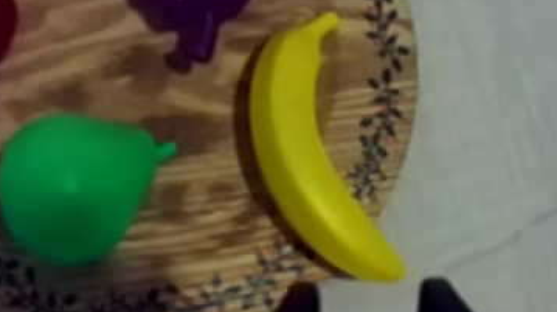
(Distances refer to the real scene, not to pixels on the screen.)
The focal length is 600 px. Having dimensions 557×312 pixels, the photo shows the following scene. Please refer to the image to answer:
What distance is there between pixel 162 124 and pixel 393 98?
0.459 feet

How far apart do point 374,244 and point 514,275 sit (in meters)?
0.135

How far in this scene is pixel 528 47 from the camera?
0.424 m

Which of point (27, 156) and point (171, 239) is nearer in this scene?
point (27, 156)

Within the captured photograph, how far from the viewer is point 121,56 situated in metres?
0.325

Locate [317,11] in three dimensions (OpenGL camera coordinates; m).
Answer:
(0.022, 0.088, -0.361)

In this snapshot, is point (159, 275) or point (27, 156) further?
point (159, 275)

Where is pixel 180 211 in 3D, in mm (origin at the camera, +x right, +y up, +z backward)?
(-53, -30, -324)

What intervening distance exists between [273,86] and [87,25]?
0.112m

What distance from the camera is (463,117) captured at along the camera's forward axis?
0.393 meters

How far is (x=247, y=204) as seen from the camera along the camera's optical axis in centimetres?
33.5

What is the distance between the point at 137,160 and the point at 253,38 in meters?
0.107

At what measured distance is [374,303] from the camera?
1.148 ft

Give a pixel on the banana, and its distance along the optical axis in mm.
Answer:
(304,151), 313 mm

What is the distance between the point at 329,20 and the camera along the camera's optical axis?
0.352m

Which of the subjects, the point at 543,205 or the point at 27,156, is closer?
the point at 27,156

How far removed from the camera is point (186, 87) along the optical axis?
333mm

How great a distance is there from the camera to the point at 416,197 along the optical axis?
1.215ft
